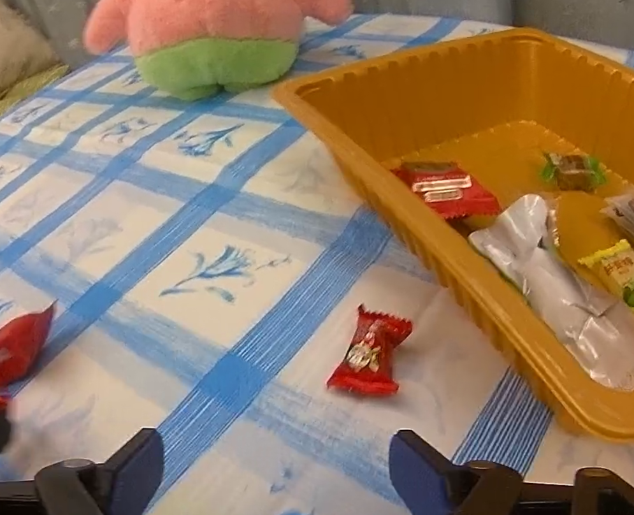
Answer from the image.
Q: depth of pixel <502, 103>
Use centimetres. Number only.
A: 35.3
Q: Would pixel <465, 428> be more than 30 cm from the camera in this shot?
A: nope
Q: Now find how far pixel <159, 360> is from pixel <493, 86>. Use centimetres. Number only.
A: 28.7
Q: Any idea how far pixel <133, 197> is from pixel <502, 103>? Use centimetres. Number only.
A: 27.9
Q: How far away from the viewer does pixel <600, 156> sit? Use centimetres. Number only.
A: 30.9
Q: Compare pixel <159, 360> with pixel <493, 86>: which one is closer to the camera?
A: pixel <159, 360>
